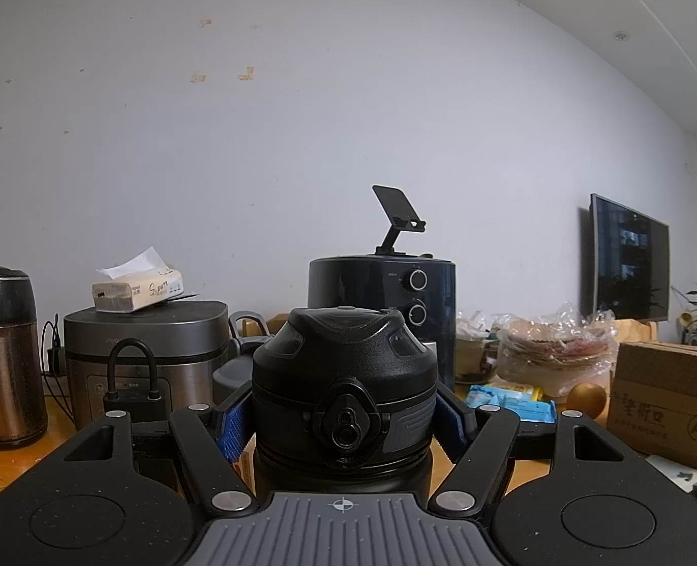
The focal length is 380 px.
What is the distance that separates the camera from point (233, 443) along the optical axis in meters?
0.100

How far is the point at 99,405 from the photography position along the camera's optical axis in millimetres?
380

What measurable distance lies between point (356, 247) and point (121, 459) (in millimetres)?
992

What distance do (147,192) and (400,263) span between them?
67.5cm

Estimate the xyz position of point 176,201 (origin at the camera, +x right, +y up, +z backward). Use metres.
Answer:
(-0.434, 0.211, -0.875)

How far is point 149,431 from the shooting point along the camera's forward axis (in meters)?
0.085

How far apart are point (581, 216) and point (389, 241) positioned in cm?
120.5

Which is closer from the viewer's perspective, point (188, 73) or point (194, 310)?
point (194, 310)

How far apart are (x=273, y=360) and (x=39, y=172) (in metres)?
1.070

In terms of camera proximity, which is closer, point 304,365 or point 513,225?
point 304,365

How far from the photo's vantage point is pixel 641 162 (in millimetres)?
1638

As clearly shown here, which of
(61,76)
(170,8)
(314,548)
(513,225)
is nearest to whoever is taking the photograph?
(314,548)

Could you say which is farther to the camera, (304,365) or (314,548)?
(304,365)

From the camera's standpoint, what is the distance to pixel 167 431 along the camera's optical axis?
87 mm

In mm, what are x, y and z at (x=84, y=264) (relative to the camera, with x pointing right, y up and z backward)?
(-672, 56, -791)

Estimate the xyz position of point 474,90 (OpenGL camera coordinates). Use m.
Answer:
(0.452, 0.701, -1.187)

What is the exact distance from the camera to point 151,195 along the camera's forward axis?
2.794ft

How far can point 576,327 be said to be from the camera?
61.6cm

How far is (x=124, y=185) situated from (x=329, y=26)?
779mm

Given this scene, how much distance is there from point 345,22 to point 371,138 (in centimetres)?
43.4

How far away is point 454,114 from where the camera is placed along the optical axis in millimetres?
1156

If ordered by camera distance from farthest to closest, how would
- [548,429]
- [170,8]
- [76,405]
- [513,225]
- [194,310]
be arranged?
[513,225] → [170,8] → [194,310] → [76,405] → [548,429]

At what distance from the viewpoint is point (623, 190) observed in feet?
5.060
